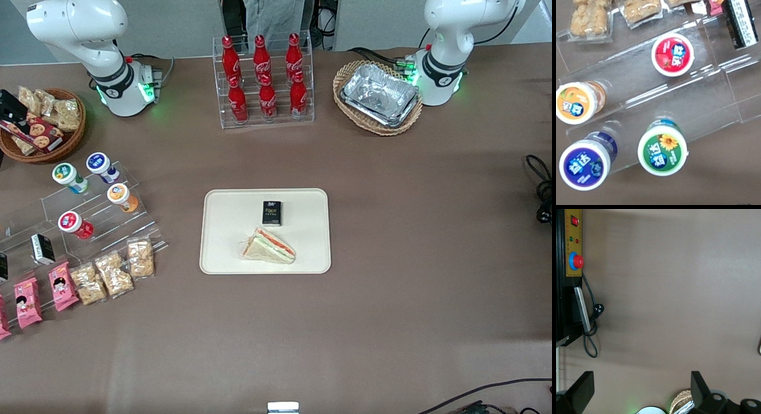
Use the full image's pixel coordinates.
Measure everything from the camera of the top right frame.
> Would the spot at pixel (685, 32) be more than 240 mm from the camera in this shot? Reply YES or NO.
YES
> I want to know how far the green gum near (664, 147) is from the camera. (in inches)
13.5 in
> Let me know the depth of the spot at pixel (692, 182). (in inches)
22.9 in
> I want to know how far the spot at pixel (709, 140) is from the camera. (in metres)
0.575 m
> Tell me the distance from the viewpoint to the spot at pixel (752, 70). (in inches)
22.0 in
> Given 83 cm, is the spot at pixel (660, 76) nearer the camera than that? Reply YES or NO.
YES
